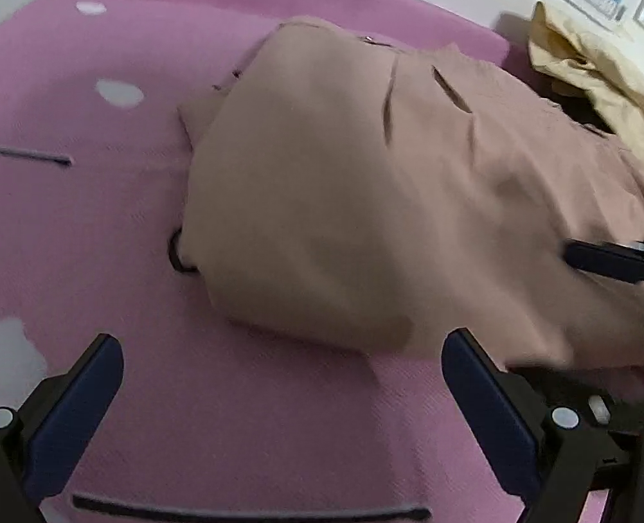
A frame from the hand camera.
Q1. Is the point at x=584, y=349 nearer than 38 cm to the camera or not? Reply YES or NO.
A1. YES

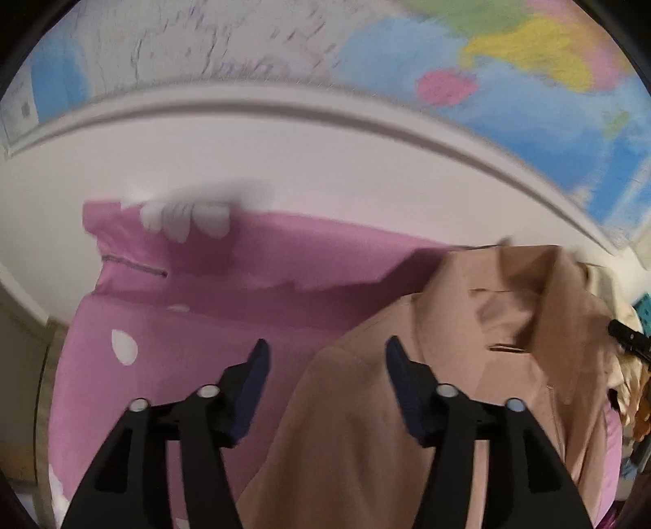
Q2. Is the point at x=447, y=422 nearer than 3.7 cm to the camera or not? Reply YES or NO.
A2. NO

